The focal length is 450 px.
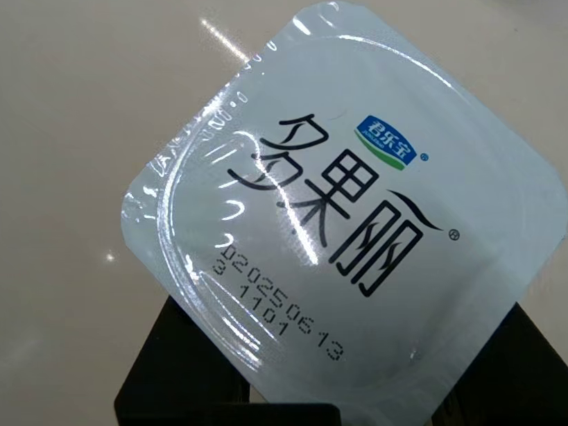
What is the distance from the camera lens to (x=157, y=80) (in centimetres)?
24.3

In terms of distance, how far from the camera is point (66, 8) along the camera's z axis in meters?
0.27

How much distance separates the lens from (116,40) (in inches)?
10.08

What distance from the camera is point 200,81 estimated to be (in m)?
0.24

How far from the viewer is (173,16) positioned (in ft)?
0.82

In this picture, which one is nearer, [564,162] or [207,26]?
[564,162]

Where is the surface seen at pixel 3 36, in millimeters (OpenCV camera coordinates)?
(-172, -108, 278)

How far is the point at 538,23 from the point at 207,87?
0.16m

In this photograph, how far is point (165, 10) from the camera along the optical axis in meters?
0.25

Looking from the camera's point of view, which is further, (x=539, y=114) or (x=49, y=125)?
(x=49, y=125)

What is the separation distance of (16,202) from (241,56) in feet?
0.48

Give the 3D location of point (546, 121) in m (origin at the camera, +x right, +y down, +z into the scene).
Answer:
(0.111, -0.039, 0.191)

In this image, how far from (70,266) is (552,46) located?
249 mm

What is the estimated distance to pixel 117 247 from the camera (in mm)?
226

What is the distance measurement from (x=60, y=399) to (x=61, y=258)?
68mm

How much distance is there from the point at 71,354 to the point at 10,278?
0.06m

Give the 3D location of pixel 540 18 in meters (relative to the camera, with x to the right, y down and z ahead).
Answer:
(0.115, -0.087, 0.202)

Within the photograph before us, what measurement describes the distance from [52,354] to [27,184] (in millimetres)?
93

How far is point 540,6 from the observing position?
0.20 m

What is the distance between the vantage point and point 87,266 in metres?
0.23
